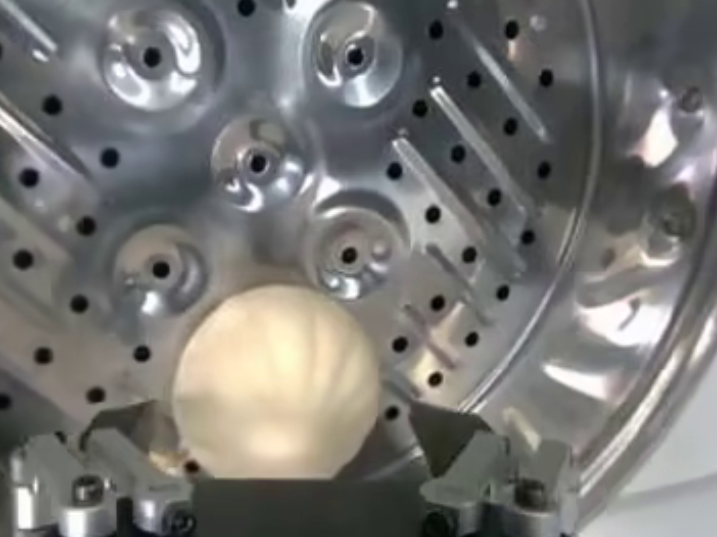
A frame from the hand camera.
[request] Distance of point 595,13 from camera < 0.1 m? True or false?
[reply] false
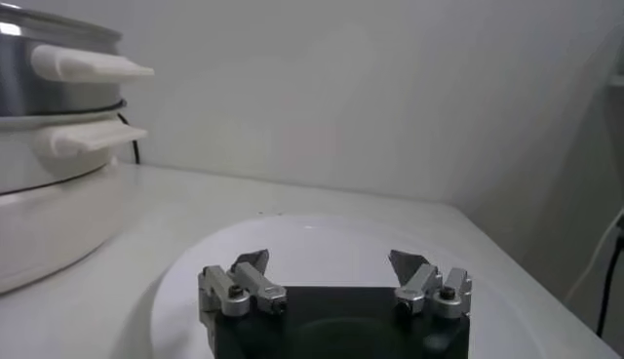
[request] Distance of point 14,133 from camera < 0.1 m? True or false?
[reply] false
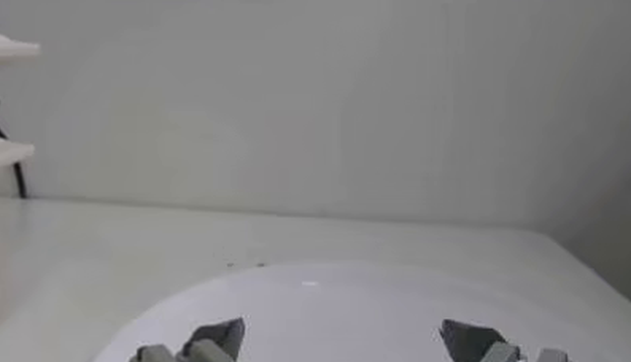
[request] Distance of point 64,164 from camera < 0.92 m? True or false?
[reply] true
